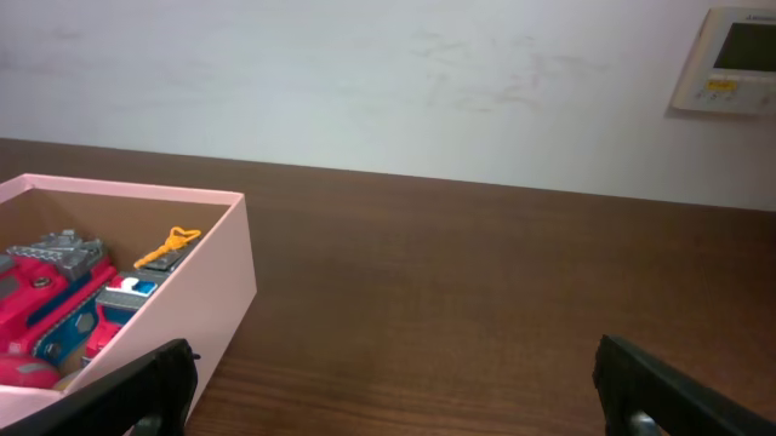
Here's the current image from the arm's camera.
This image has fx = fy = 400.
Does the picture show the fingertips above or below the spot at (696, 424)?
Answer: above
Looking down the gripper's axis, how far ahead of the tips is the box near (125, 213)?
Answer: 22.7 centimetres
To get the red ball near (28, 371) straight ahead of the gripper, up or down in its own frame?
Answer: down
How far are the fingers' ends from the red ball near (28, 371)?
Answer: 24.7 centimetres
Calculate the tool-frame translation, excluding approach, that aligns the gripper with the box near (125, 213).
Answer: left 22.0 centimetres; down 6.3 centimetres
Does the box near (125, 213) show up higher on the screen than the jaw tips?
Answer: yes
